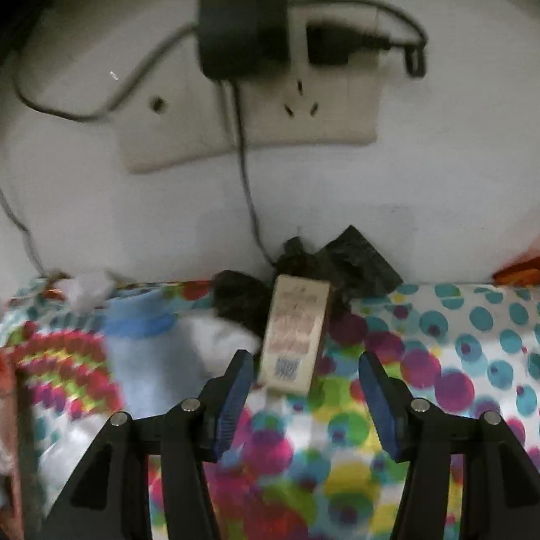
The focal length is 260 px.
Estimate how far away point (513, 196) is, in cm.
13.8
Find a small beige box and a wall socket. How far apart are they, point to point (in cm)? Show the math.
Small beige box: at (294, 336), depth: about 13.0 cm
Wall socket: at (268, 108), depth: about 11.3 cm
Gap across the image: about 12.3 cm
Depth gap = 13.0 - 11.3 = 1.7 cm
Straight-line distance = sqrt(gap across the image^2 + depth gap^2) = sqrt(12.3^2 + 1.7^2) = 12.4 cm
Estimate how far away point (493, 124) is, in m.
0.105
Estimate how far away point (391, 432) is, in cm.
6.9
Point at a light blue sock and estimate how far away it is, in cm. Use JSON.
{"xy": [140, 349], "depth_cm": 10.0}
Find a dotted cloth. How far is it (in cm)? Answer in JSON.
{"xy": [476, 374], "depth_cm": 14.1}
